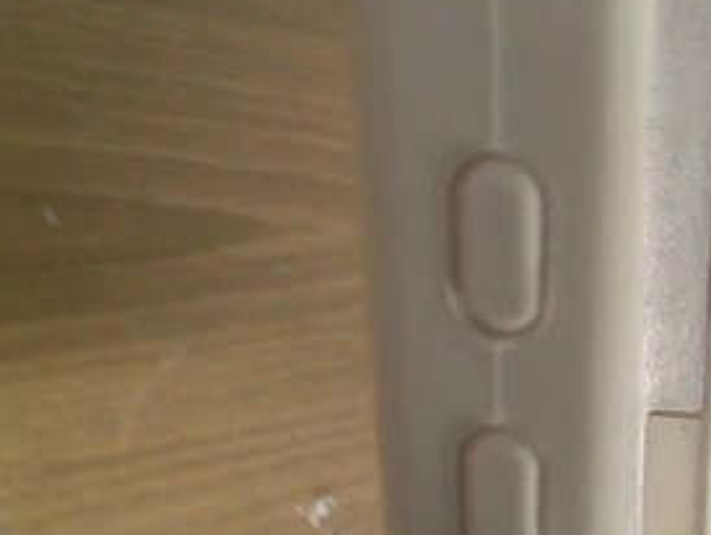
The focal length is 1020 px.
Input: Depth of the surface at <146, 255> from the viewer? [centimetres] Tell me briefly.
Output: From the lens, the surface at <146, 255> is about 19.2 centimetres away.
Input: Say how far the surface at <307, 455> is from the surface at <188, 531>. [centimetres] Tell me briefly.
Output: The distance from the surface at <307, 455> to the surface at <188, 531> is 3.4 centimetres.
Input: Estimate depth: the surface at <655, 401>. [centimetres] Tell me briefly.
Output: In camera coordinates, the surface at <655, 401> has a depth of 12.4 centimetres.
Input: Compute the depth of the surface at <105, 92> in camera coordinates. [centimetres] Tell me briefly.
Output: Along the camera's viewing axis, the surface at <105, 92> is 18.6 centimetres out.
Input: What's the distance from my viewpoint to the surface at <136, 266>? [centimetres] Tell me briefly.
Output: The estimated depth of the surface at <136, 266> from the camera is 19.1 centimetres.
Input: Could you estimate how far the surface at <188, 531> is from the camera? [centimetres] Tell me briefly.
Output: The surface at <188, 531> appears at a camera distance of 19.8 centimetres.
Input: What depth would a depth sensor at the camera report for the surface at <307, 455>? [centimetres] Tell me briefly.
Output: Measured from the camera, the surface at <307, 455> is 22.2 centimetres away.
Input: Give me the range from the camera to the surface at <219, 367>. [centimetres] Tell me briefly.
Output: The surface at <219, 367> lies at roughly 20.4 centimetres from the camera.
